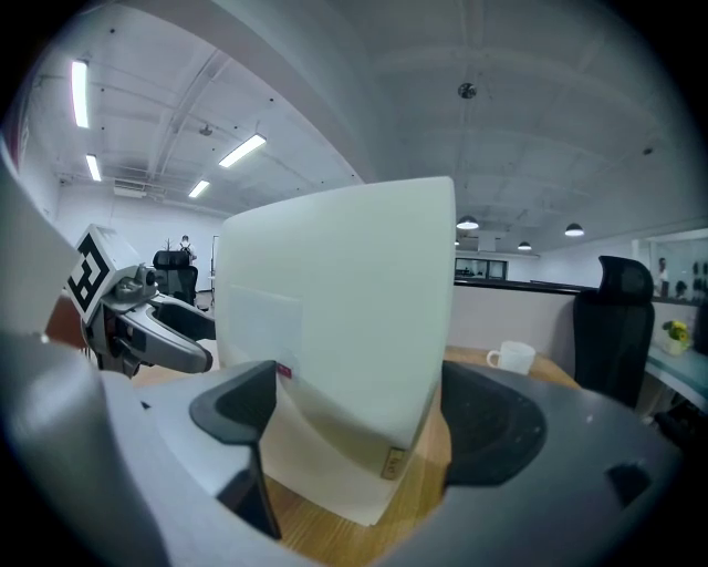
- Give me the range from the camera to the point at column 238, row 297. Use cm.
= 11.3
- What is the direct line distance between the point at column 415, row 197 and the point at column 238, row 297? Use cm.
= 13.3
- From the point at column 439, row 152, how far is the point at column 391, row 223? Use cm.
= 382.6
- How far is the point at column 340, row 204 from where the picture was taken? Use cm.
= 7.9
- the point at column 415, row 197 or the point at column 309, row 422 nearer to camera
= point at column 415, row 197
- If I'm looking through this camera, how far away is the point at column 245, row 367? Use cm.
= 6.7
- depth from camera for the point at column 439, row 152
Use cm.
= 253.8
